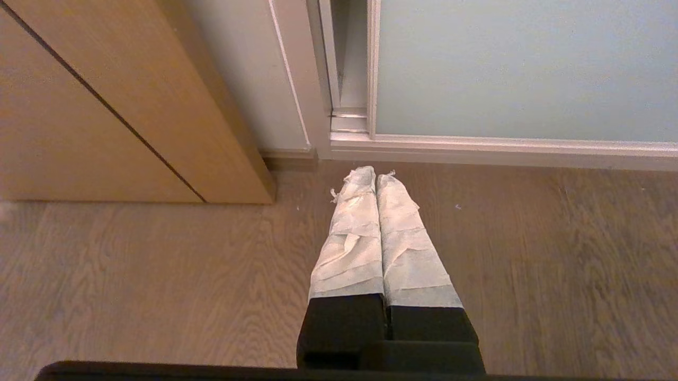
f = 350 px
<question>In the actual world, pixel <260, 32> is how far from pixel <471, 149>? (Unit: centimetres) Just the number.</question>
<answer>48.7</answer>
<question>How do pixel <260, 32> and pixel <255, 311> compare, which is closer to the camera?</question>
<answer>pixel <260, 32></answer>
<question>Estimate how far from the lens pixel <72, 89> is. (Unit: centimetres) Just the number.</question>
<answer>42.4</answer>
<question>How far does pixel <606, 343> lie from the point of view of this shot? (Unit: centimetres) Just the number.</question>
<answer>61.0</answer>
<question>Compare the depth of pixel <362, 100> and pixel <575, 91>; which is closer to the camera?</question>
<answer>pixel <575, 91></answer>
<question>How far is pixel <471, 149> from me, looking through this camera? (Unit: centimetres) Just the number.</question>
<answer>73.4</answer>
